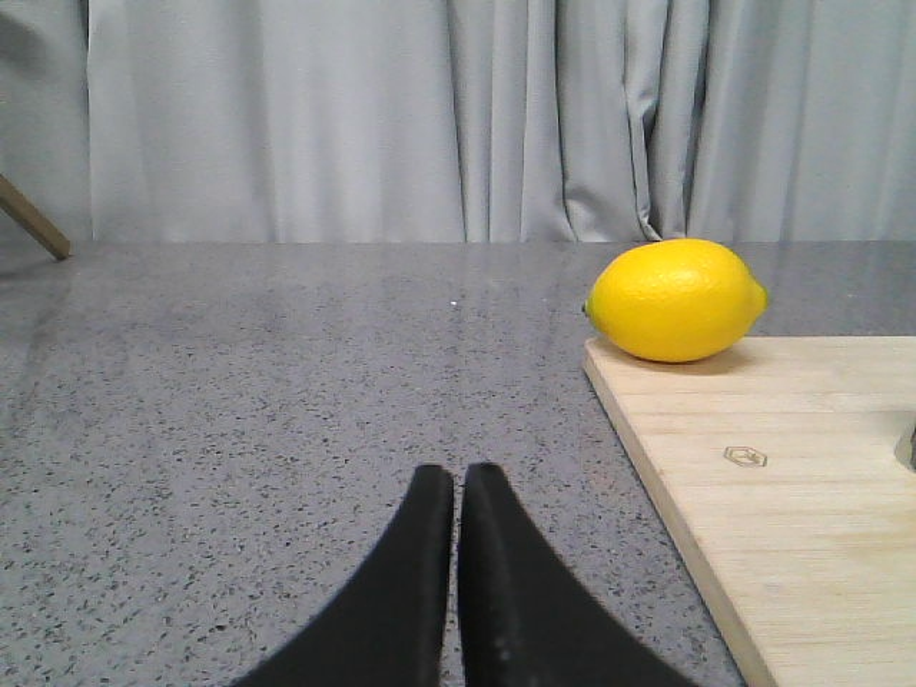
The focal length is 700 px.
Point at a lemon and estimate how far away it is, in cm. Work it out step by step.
Location: (676, 299)
Opposite edges: (620, 254), (732, 344)
Apparent size = √((732 − 620)² + (344 − 254)²) = 144 px
True size ≈ 7.5 cm
Distance from the camera = focal length × true size ÷ apparent size = 700 × 7.5 ÷ 144 = 36.5 cm
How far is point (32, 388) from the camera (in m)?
0.401
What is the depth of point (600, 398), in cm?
38.0
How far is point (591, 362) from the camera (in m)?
0.399
